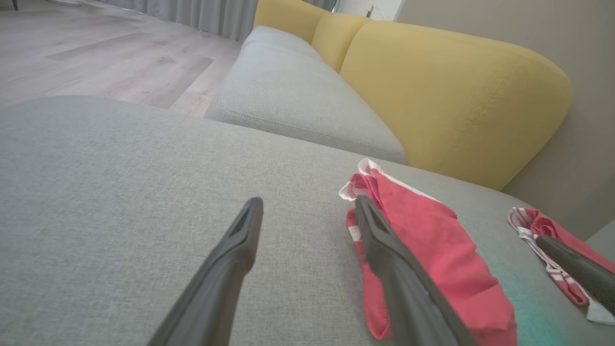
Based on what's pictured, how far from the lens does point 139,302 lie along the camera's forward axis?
14.5cm

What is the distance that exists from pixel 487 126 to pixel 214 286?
71.3 centimetres

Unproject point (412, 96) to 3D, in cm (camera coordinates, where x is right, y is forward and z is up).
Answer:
(34.8, 77.4, 29.0)

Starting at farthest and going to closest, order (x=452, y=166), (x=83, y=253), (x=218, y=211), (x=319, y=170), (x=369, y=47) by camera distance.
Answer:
(x=369, y=47) > (x=452, y=166) > (x=319, y=170) > (x=218, y=211) > (x=83, y=253)

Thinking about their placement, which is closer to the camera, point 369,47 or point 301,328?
point 301,328

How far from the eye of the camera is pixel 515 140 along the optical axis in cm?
59.7

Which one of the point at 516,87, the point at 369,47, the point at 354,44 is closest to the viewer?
the point at 516,87

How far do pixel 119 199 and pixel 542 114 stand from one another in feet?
2.800

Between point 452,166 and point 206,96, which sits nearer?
point 452,166

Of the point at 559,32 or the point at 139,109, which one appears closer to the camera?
the point at 139,109

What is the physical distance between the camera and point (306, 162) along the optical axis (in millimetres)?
347

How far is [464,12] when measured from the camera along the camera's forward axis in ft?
3.367

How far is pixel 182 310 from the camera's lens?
57 mm

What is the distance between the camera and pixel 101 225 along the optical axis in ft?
0.574

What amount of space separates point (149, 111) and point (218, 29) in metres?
3.489

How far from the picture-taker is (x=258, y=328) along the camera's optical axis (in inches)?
6.11

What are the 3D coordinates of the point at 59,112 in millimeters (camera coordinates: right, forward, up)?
(-315, 281, 91)

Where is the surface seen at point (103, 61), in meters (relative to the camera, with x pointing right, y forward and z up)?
(-1.203, 1.320, 0.720)

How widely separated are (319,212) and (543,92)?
2.165 feet

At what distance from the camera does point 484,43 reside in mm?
603

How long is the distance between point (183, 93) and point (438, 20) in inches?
56.00

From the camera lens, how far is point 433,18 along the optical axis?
4.022 feet

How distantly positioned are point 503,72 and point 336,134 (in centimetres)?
41.4
